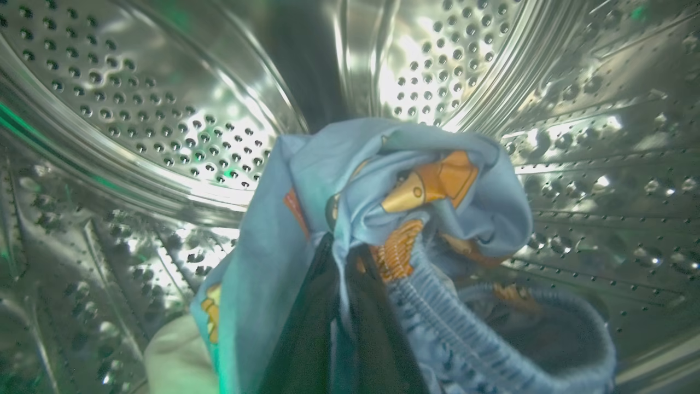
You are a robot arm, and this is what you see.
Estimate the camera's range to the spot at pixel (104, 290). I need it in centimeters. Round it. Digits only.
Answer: 19
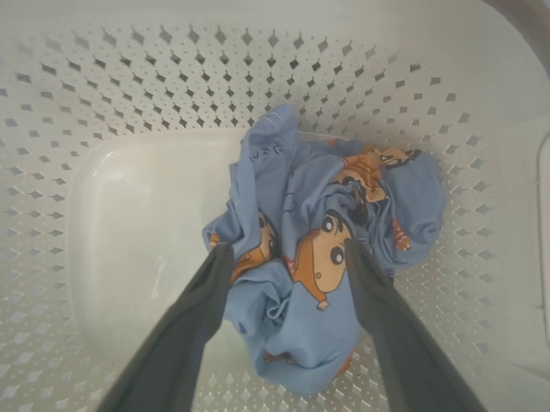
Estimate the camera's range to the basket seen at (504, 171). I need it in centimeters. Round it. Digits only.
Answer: 13
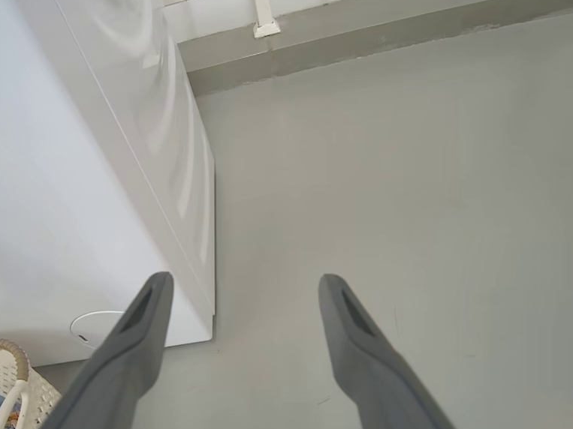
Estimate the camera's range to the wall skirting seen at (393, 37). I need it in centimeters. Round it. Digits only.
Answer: 90
